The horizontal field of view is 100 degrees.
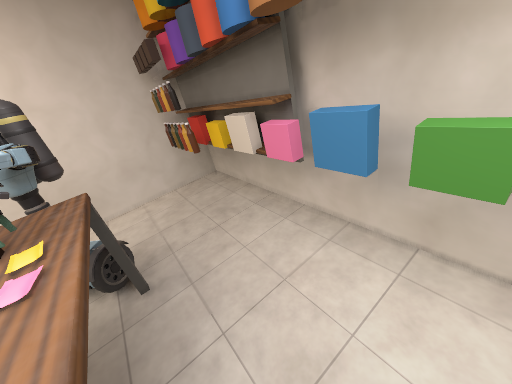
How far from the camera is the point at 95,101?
7.641 feet

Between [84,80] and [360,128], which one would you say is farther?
[84,80]

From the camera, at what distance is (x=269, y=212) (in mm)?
2001

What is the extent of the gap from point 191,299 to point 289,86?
1.481 m

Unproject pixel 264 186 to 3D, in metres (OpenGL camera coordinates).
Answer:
(0.097, 0.062, -2.420)

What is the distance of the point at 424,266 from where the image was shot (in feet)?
3.881

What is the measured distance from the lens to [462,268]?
3.689 feet

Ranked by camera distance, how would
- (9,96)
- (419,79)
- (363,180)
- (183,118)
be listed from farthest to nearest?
(183,118) > (9,96) > (363,180) > (419,79)

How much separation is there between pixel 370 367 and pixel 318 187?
1.149 m

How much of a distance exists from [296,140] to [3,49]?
2.707 m

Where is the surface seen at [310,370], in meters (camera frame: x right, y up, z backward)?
(0.230, -0.753, -0.899)

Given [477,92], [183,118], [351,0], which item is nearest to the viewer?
[477,92]

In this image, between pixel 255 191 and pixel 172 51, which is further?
pixel 255 191

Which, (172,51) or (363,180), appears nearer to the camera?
(363,180)

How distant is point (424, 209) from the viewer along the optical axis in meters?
1.160

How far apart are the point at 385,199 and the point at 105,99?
290.1cm

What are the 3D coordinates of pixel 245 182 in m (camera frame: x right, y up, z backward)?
(-0.134, 0.121, -2.718)

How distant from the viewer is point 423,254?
1.248 meters

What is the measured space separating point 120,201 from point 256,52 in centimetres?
240.2

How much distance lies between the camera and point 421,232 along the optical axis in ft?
4.039

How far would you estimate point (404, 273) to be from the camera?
3.853ft

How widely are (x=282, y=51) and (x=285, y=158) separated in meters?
0.627

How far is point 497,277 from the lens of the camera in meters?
1.036
